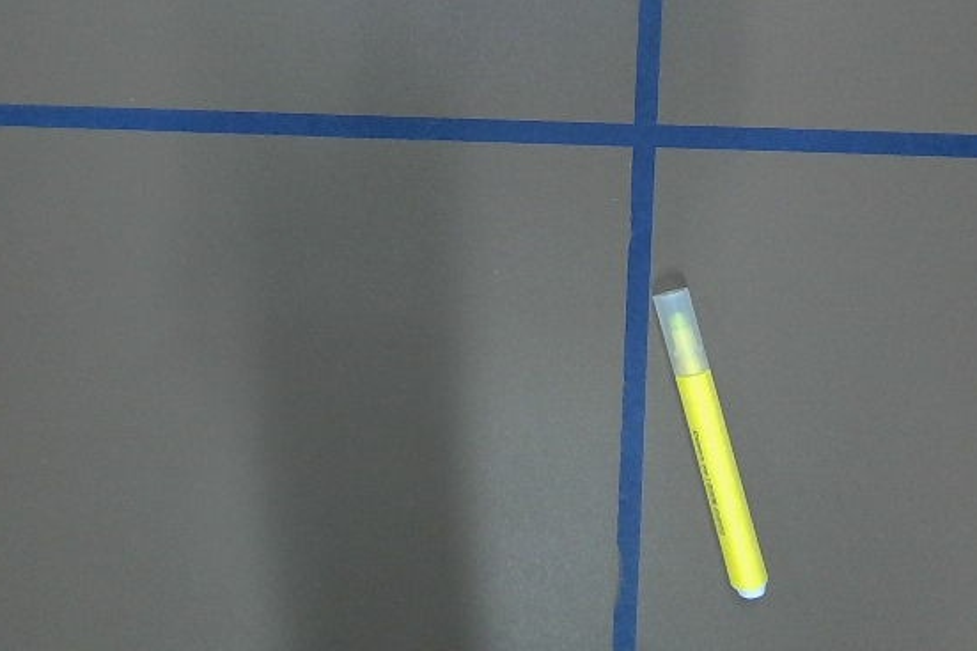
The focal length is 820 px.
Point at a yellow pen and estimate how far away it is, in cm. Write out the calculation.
Position in the image: (745, 566)
Opposite edges: (669, 291), (753, 597)
Size in pixels = sqrt((753 - 669)^2 + (597 - 291)^2) = 317 px
Actual size: about 13.7 cm
Depth = focal length * actual size / size in pixels = 820 * 13.7 / 317 = 35.4 cm
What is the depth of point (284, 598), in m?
0.37
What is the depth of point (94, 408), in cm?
37.5
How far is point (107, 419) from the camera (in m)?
0.37
